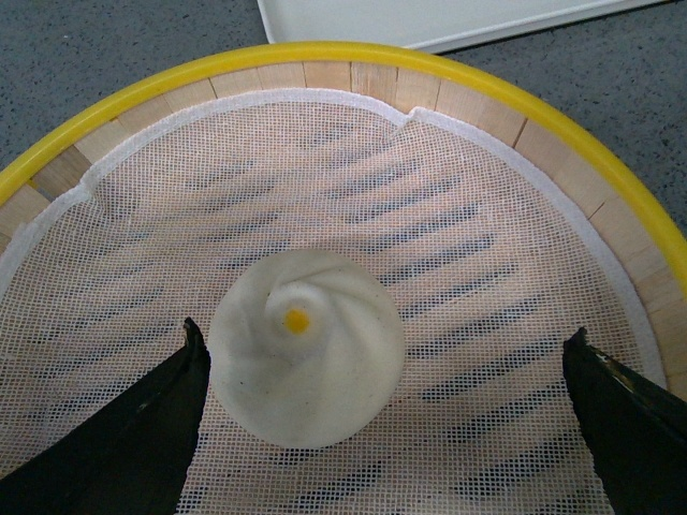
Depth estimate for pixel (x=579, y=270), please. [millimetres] around 139 millimetres
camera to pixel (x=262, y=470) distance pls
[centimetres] around 12.5 centimetres
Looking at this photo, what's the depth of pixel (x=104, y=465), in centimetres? around 6.2 centimetres
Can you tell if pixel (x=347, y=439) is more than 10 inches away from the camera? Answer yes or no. no
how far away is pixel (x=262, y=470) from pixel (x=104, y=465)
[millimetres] around 71 millimetres
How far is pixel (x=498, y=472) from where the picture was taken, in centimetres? around 12.2 centimetres
